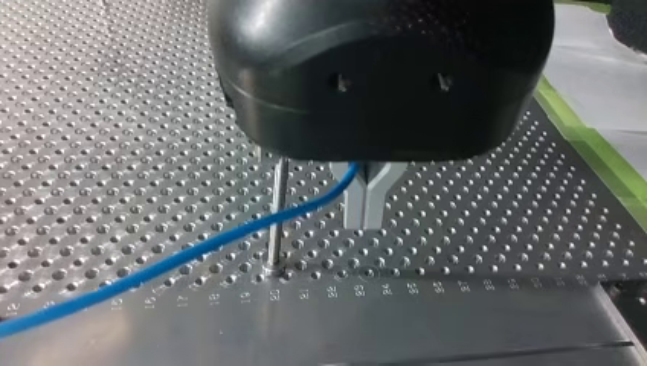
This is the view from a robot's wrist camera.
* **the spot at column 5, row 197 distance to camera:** 34.7 cm
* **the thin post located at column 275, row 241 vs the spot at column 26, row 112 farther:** the spot at column 26, row 112
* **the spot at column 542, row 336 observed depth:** 32.1 cm
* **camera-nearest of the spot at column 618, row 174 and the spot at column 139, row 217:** the spot at column 139, row 217
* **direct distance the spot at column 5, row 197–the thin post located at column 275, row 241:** 21.1 cm
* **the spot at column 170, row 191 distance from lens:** 37.7 cm
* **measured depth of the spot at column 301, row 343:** 29.2 cm
